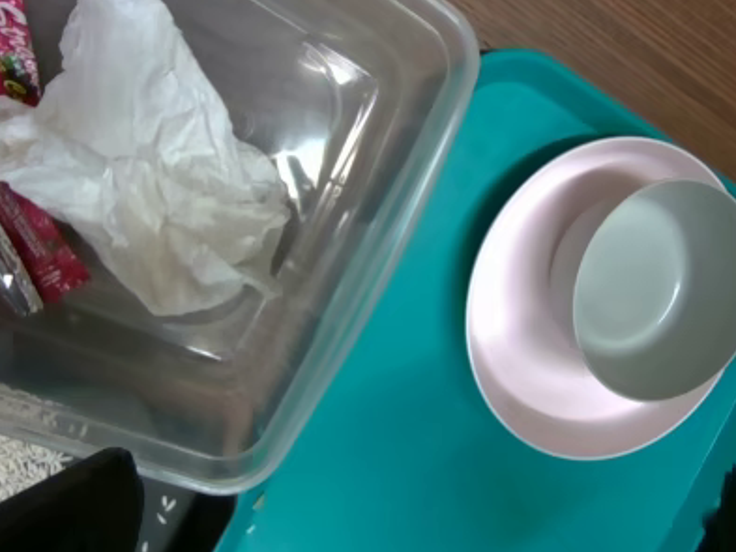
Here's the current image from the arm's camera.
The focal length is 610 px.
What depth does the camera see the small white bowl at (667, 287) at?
The camera is 14.6 in from the small white bowl at (667, 287).
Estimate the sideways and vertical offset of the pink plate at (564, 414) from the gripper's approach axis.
In the gripper's frame, pointing the fingers straight at the pink plate at (564, 414) calls for a shift of 3.0 in to the right and 6.5 in down.
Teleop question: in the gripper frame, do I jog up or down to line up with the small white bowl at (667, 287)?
To aim directly at the small white bowl at (667, 287), the end effector must shift, in its own frame, down.
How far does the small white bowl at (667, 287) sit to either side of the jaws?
5.6 in to the right or so.
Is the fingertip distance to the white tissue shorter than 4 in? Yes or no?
no
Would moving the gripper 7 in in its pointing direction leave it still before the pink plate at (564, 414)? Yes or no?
yes
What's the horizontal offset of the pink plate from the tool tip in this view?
About 3.0 in to the right, I think.
